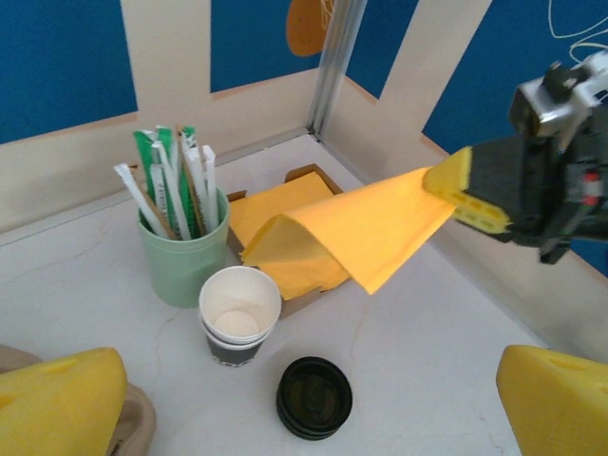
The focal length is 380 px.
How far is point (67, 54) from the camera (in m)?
0.456
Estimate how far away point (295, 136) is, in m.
0.840
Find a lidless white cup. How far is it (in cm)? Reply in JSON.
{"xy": [239, 307], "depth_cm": 48.3}
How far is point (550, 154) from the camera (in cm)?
24.1
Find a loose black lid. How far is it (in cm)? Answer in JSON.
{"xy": [313, 397], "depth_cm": 45.3}
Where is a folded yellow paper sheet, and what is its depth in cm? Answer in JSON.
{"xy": [370, 223], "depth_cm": 26.2}
